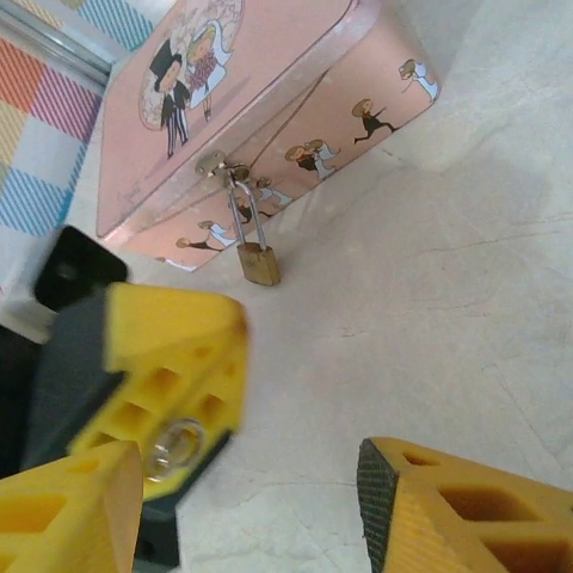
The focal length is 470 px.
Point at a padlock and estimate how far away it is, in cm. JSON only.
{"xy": [260, 265], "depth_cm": 31.3}
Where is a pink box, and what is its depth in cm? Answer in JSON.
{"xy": [291, 86], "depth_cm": 24.6}
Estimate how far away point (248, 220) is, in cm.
34.5
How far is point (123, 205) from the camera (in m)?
0.34
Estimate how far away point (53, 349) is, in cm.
14.8
